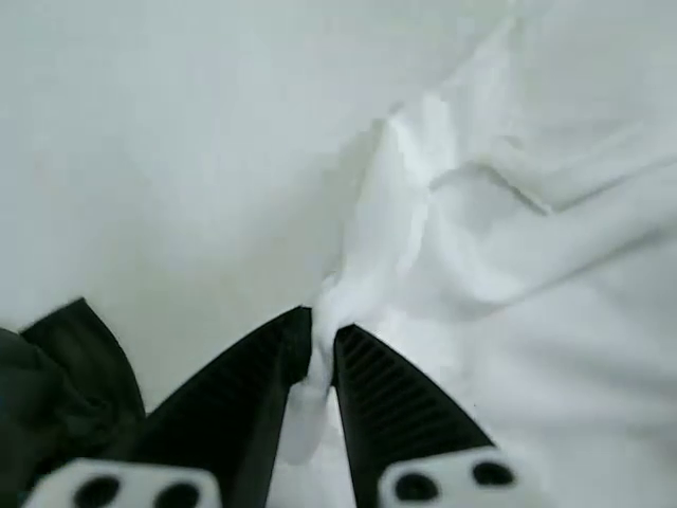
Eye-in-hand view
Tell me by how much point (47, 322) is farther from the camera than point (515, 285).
101 millimetres.
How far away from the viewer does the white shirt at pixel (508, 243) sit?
Somewhere near 174 millimetres.
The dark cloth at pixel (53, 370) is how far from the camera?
It's roughly 259 millimetres from the lens.
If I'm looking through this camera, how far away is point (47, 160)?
282 millimetres or so.
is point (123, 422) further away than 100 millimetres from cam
Yes.
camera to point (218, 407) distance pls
Approximately 93 millimetres.
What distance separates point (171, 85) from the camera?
Approximately 263 millimetres.
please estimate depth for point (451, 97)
I'd estimate 182 millimetres.
